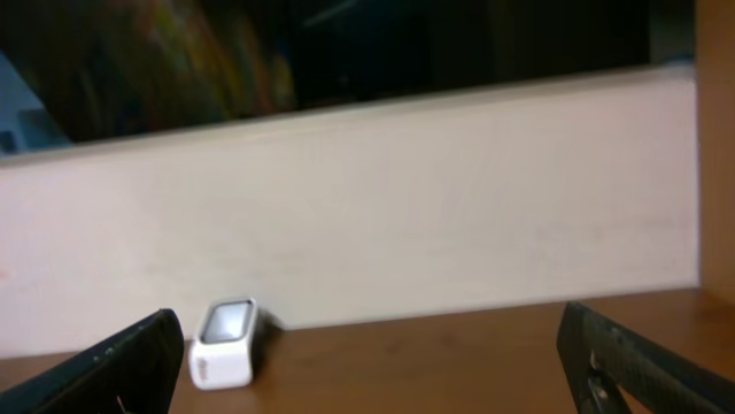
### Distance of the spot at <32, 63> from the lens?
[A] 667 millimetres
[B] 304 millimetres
A

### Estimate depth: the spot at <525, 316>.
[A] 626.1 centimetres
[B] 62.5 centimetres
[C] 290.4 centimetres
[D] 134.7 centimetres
B

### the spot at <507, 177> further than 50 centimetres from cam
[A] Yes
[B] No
A

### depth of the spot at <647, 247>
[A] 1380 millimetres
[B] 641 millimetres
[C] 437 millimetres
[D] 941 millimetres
B

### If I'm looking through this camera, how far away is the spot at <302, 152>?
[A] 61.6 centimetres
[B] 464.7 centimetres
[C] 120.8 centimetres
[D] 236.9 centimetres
A

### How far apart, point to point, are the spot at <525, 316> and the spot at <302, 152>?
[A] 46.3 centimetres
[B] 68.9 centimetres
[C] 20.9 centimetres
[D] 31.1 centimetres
A

